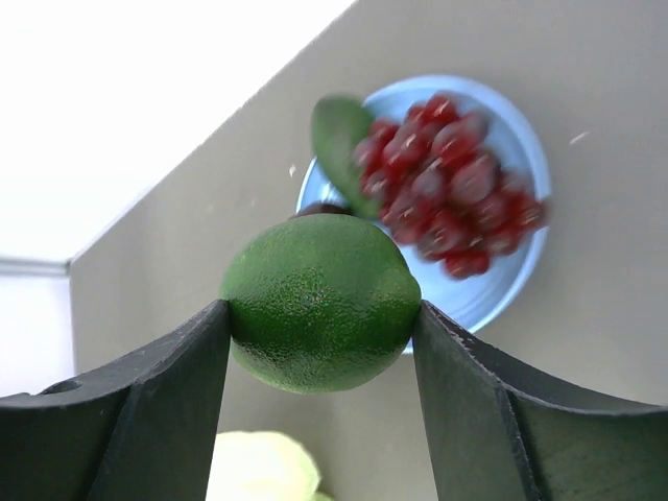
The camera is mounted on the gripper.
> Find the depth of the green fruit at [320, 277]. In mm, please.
129mm from the camera.
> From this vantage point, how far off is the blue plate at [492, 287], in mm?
Roughly 266mm.
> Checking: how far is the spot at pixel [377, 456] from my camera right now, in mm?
The spot at pixel [377, 456] sits about 318mm away.
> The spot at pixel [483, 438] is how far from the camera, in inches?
Roughly 3.1in from the viewpoint.
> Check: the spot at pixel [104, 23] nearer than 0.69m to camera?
Yes
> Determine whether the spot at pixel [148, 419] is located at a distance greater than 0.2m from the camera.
No
